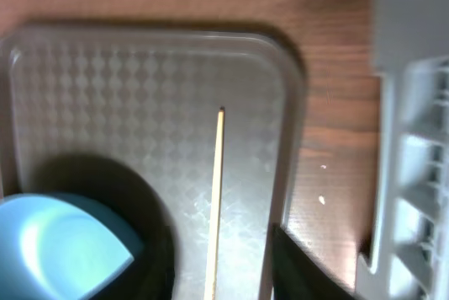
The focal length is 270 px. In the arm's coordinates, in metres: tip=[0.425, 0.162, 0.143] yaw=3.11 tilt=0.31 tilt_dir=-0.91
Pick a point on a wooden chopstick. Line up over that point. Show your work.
Wooden chopstick: pixel (219, 143)
Going straight down, the gripper lands at: (252, 155)
Offset right in the picture: about -0.029 m
Offset up in the picture: about 0.010 m
Picture right, in the arm's axes = (cos(yaw), sin(yaw)) = (cos(3.11), sin(3.11)) = (-1.000, 0.032)
Picture up, in the arm's axes = (-sin(yaw), cos(yaw)) = (-0.032, -1.000)
Move = offset right * picture right + offset up * picture up = -0.029 * (-1.000, 0.032) + 0.010 * (-0.032, -1.000) = (0.029, -0.011) m
Goal = tip + move = (0.425, 0.162) + (0.029, -0.011) = (0.454, 0.151) m
Distance to move = sqrt(0.029^2 + (-0.011)^2) = 0.031 m
Lined up already (within 0.02 m)? 0.031 >= 0.02, so no
